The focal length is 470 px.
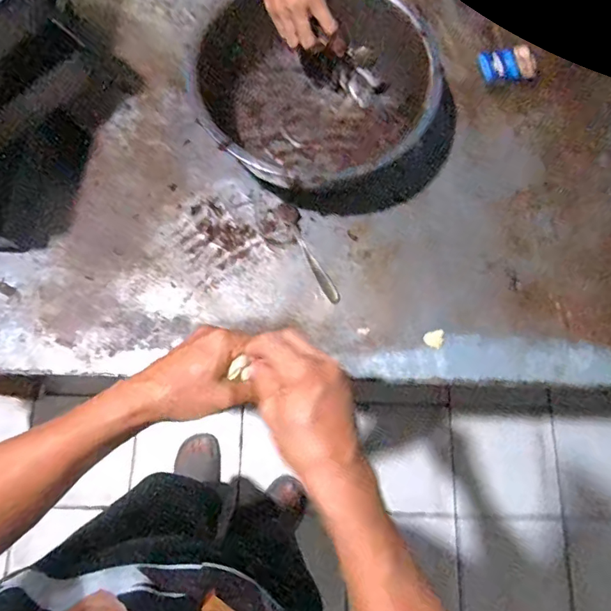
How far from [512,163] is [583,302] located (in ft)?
0.81

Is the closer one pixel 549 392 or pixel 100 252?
pixel 100 252

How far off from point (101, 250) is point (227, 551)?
45.7 cm

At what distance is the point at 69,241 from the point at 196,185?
0.668ft

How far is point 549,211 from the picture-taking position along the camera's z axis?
0.75 m

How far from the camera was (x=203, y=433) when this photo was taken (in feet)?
4.21

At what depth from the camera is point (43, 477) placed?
354 millimetres

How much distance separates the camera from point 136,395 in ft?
1.27

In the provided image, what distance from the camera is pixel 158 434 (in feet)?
4.15

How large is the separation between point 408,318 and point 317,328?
0.440 ft

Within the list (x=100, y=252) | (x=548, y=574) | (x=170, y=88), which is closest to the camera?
(x=100, y=252)

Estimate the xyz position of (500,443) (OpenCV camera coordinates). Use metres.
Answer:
(0.565, 0.400, 1.371)

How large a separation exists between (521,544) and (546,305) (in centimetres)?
92.1

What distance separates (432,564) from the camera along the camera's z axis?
4.074 ft

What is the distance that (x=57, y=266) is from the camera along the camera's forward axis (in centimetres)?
69.3

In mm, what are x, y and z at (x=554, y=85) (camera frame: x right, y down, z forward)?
(402, -355, 765)

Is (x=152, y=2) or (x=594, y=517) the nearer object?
(x=152, y=2)

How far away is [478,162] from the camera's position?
0.76 m

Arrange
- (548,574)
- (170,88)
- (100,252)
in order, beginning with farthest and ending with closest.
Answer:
1. (548,574)
2. (170,88)
3. (100,252)

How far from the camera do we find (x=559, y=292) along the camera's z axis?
0.70 meters

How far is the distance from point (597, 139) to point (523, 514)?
102.8cm

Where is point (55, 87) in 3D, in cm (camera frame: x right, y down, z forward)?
(-35.2, -30.7, 66.8)

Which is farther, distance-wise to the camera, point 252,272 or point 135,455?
point 135,455
